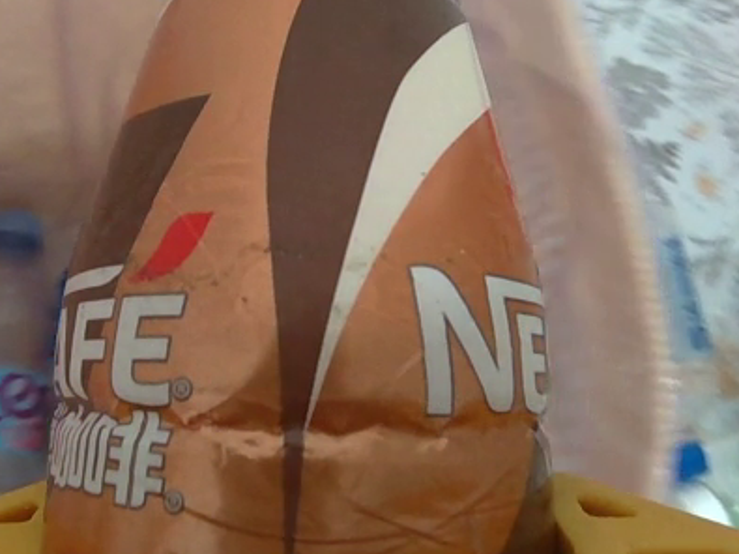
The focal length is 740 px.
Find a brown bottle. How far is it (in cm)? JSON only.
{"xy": [298, 485], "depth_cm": 6.1}
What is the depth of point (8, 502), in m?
0.083
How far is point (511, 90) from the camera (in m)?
0.177
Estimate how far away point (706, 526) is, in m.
0.074
